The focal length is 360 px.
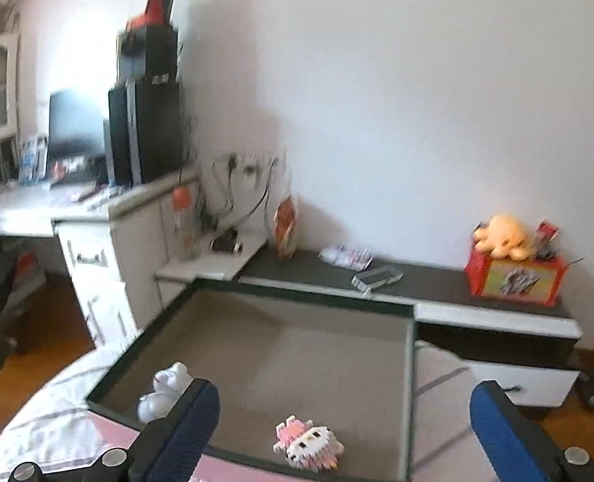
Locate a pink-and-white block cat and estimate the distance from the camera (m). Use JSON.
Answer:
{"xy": [308, 442], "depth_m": 0.250}

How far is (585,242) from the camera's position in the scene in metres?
1.074

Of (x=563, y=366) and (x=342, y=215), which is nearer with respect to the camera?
(x=563, y=366)

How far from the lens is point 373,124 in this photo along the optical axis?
3.908 ft

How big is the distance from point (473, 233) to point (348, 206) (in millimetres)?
479

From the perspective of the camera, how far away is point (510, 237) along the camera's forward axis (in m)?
0.990

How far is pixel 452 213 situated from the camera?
121.4cm

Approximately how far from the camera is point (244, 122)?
1.313 meters

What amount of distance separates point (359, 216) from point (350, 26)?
716 mm

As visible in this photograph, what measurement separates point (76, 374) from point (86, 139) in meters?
1.352

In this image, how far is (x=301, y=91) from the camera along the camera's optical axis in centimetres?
121.7

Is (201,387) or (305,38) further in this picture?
(305,38)

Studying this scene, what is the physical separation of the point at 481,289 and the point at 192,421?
117.3cm

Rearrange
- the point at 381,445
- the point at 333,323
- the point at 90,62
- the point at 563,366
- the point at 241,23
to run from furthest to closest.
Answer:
the point at 90,62, the point at 241,23, the point at 563,366, the point at 333,323, the point at 381,445

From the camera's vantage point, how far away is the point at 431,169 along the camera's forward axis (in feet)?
3.891

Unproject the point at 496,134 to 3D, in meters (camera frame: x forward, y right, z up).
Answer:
(1.072, 0.678, 0.401)

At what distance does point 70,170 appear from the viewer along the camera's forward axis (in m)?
1.573

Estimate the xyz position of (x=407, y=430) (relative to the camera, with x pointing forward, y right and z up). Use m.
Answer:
(0.246, 0.087, -0.151)
